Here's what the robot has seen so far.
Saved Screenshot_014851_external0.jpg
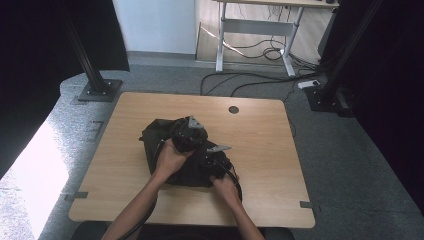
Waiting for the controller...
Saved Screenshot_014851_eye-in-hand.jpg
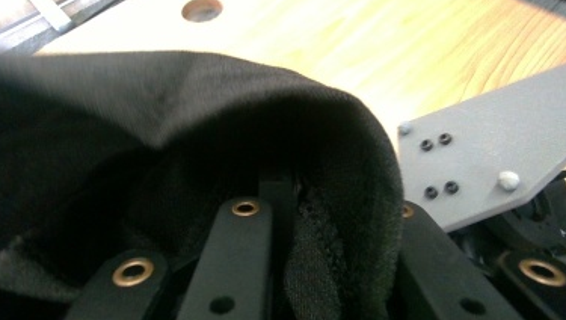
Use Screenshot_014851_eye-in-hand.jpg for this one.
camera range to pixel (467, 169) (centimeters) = 9.5
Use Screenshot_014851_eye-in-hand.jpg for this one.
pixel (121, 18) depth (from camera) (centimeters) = 38.5
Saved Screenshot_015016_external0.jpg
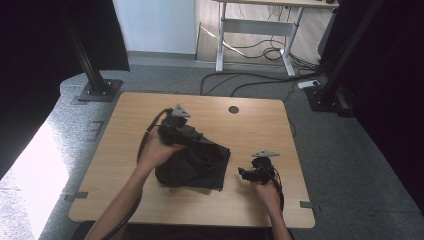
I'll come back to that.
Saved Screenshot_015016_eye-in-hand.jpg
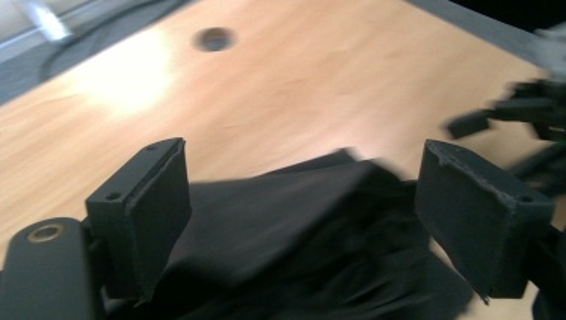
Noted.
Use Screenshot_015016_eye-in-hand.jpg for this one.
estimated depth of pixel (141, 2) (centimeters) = 153.1
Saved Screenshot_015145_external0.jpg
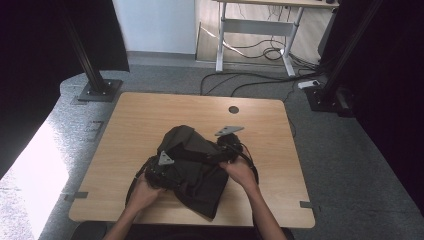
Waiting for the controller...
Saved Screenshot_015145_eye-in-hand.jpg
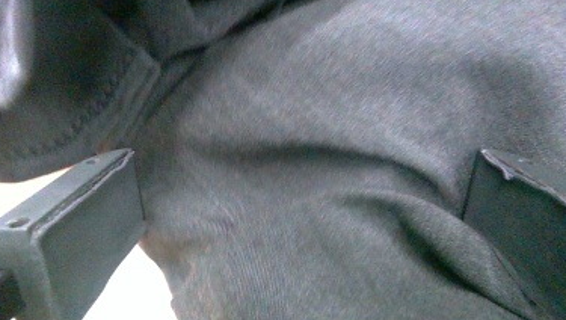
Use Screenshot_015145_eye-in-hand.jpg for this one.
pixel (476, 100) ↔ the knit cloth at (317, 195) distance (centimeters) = 5.3
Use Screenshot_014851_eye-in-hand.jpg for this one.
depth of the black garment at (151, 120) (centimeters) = 11.5
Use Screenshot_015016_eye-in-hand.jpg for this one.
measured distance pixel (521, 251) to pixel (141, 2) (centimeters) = 179.3
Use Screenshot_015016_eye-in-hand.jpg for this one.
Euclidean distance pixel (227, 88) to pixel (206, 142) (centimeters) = 8.0
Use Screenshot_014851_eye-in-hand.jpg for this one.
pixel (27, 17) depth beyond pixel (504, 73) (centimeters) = 103.9
